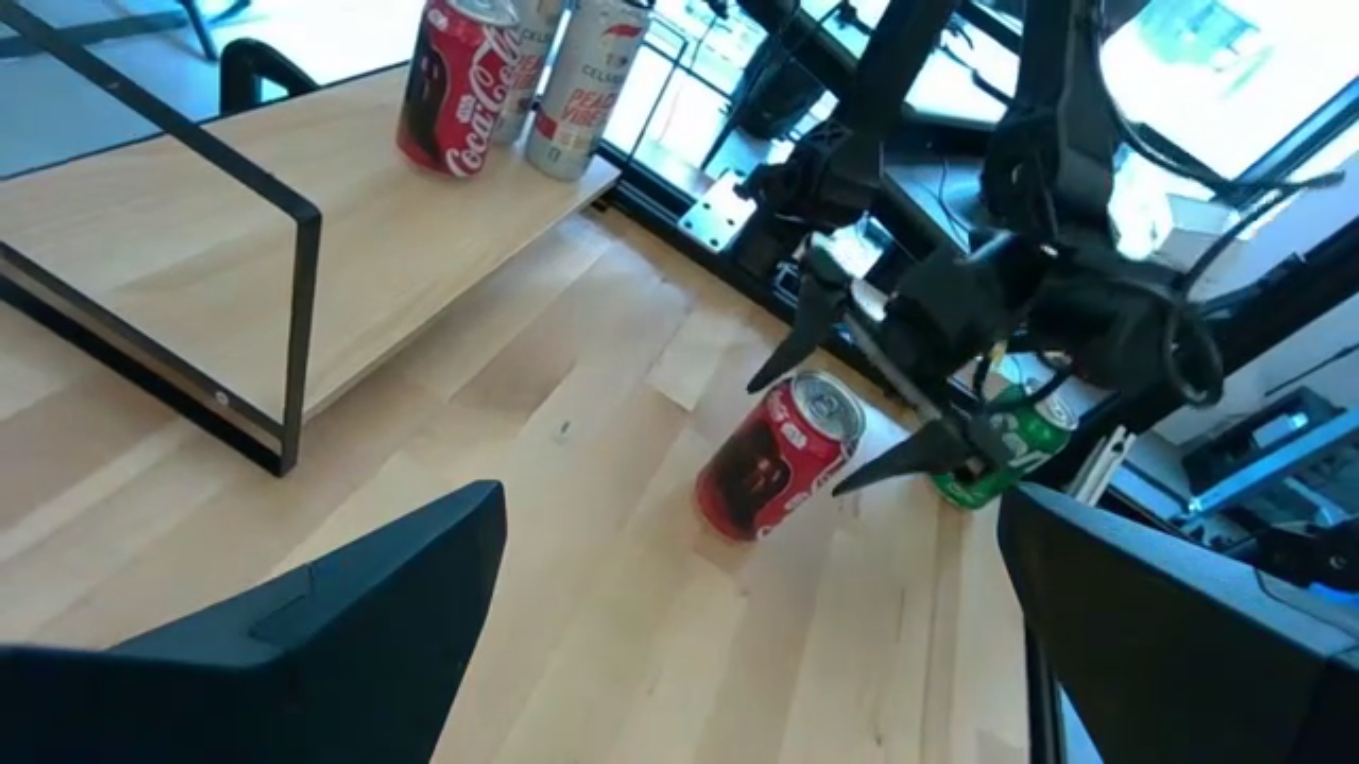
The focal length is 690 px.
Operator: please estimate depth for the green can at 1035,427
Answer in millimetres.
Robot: It's about 551 millimetres away.
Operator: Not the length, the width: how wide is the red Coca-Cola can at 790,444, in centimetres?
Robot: Around 6.0 centimetres, I'd say.
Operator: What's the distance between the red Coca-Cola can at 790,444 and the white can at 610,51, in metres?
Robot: About 0.325 metres apart.
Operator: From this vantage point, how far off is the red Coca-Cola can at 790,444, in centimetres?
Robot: It's about 40.9 centimetres away.
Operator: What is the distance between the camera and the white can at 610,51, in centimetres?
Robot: 51.1 centimetres from the camera.
